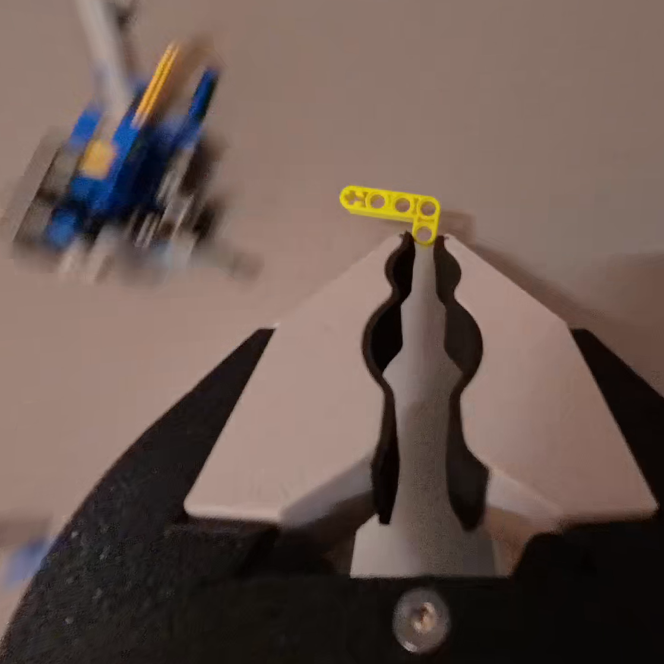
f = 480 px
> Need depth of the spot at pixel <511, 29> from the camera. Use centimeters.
approx. 16.9 centimeters
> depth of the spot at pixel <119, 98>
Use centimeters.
approx. 19.5 centimeters
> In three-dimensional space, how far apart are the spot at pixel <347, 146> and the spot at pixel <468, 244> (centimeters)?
approx. 6.2 centimeters
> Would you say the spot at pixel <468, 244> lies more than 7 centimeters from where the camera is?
yes
